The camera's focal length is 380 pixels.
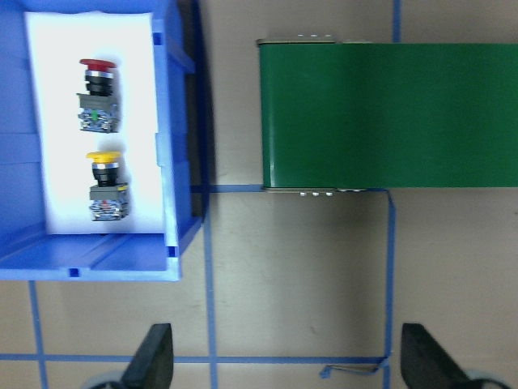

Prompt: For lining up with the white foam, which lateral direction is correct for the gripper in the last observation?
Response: left

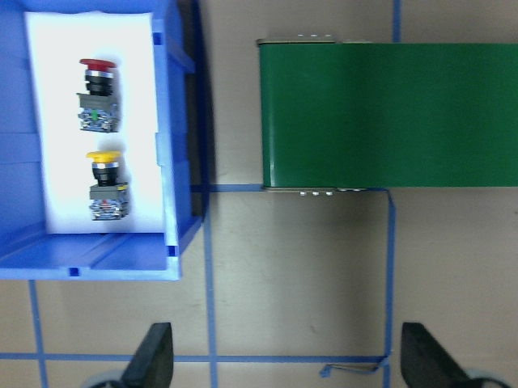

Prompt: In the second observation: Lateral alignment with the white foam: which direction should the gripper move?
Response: left

